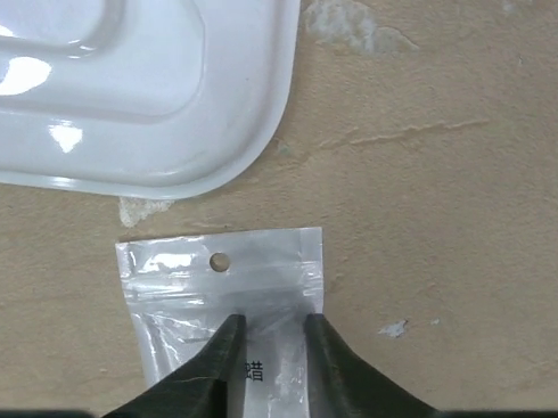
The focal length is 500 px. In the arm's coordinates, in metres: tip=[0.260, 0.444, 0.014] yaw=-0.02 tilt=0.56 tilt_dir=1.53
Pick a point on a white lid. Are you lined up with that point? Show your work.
White lid: at (109, 92)
Going straight down, the gripper lands at: (276, 321)
Error right in the picture ≈ -0.038 m
Error up in the picture ≈ 0.065 m
Picture right, in the arm's axes = (cos(yaw), sin(yaw)) = (cos(-0.02), sin(-0.02)) = (1.000, -0.020)
Picture up, in the arm's axes = (-sin(yaw), cos(yaw)) = (0.020, 1.000)
Move = error right · picture right + error up · picture up = -0.038 · (1.000, -0.020) + 0.065 · (0.020, 1.000) = (-0.037, 0.066) m
Goal = tip + move = (0.260, 0.444) + (-0.037, 0.066) = (0.223, 0.510) m
Length of the move = √((-0.037)² + 0.066²) = 0.076 m
Lined up (within 0.02 m)? 0.076 ≥ 0.02, so no
